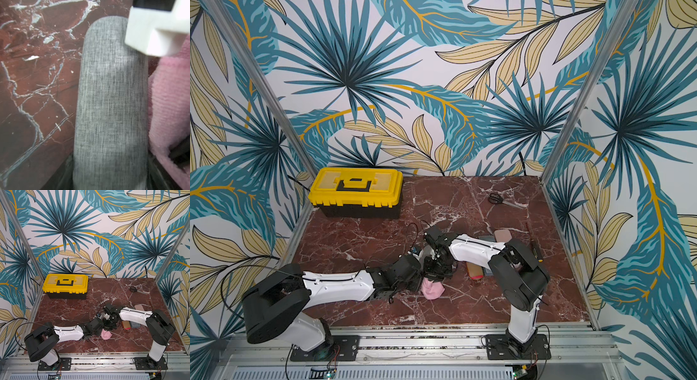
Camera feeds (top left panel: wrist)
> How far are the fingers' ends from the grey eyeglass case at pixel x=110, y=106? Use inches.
1.6 inches
